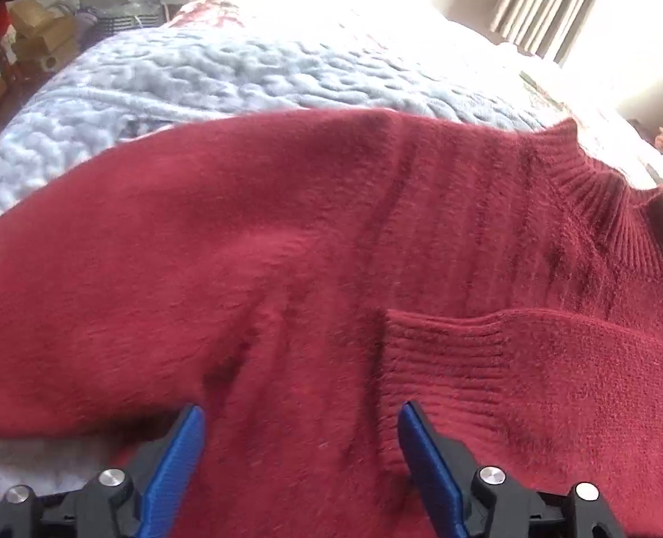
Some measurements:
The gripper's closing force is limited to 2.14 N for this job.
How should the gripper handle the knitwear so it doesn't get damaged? Pinch the fabric gently and move it slowly so the knit doesn't stretch or snag.
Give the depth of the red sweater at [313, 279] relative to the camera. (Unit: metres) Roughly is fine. 0.16
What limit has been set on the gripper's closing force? 2.14 N
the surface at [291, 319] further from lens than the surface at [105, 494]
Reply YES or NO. YES
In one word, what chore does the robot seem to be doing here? Folding
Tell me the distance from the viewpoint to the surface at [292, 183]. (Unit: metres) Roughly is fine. 0.18
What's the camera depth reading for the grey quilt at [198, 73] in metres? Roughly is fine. 0.22
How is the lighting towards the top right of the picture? It is very bright and washed out there.
